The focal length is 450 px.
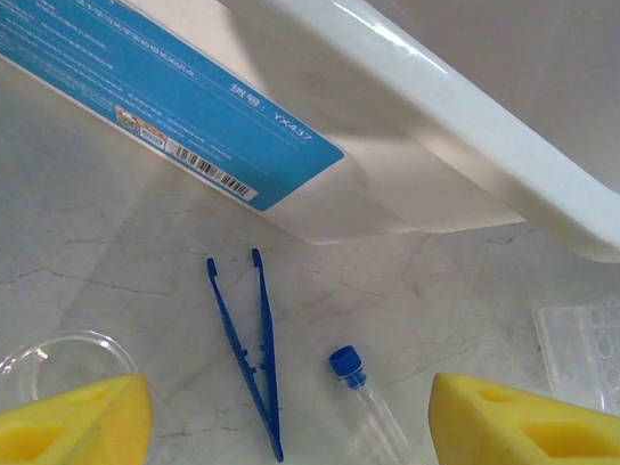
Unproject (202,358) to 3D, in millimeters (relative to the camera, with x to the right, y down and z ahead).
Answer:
(-54, 63, 222)

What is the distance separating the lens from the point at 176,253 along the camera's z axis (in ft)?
0.74

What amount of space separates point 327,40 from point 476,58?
0.19 metres

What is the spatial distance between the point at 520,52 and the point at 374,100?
6.16 inches

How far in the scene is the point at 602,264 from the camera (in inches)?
13.80

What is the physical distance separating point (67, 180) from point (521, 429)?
0.703ft

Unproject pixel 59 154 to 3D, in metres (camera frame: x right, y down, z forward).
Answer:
(-0.123, -0.038, 0.212)

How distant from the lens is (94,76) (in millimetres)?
169

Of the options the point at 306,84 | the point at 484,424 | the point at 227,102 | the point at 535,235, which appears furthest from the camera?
the point at 535,235

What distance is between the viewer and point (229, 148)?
6.77 inches

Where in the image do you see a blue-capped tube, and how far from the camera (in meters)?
(367,409), 0.252 meters

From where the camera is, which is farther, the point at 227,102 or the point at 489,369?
the point at 489,369

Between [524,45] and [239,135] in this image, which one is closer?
[239,135]

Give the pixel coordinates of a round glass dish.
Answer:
(60,360)

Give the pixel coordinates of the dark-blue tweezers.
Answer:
(269, 352)

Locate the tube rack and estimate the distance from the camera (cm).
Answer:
(610, 352), 32.7 cm

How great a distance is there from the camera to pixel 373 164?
13.5 cm

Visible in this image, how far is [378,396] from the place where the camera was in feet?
0.84

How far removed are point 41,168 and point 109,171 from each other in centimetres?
3.1

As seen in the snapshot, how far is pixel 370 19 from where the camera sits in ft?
0.27

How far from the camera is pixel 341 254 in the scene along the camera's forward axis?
0.26 meters
